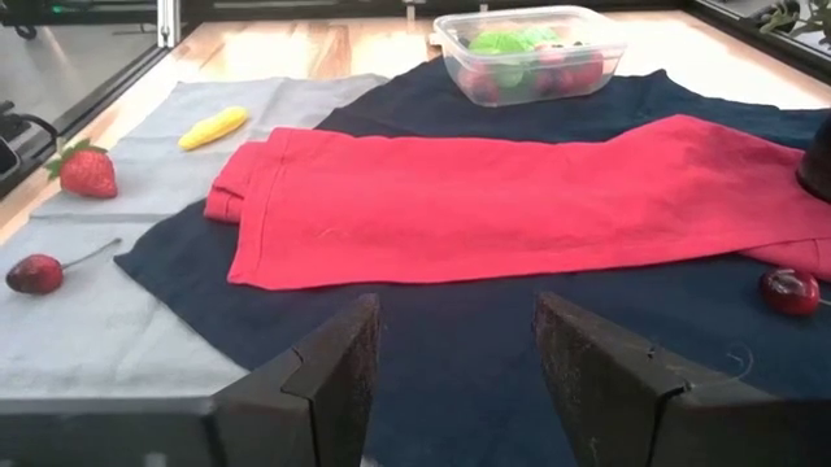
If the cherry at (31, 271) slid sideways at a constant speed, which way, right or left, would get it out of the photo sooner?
left

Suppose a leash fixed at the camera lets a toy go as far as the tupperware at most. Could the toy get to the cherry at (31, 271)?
yes

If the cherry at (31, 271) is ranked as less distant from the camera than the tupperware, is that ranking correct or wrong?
correct

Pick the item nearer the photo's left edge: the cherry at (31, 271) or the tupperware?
the cherry

